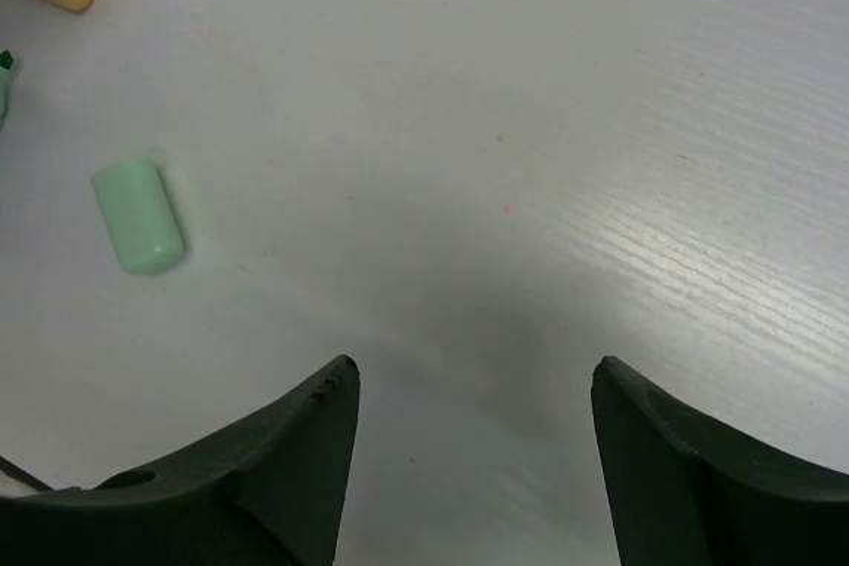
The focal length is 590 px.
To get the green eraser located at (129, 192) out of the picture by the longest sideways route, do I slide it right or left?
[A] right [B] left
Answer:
[A] right
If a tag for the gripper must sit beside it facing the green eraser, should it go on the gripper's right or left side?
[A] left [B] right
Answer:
[A] left
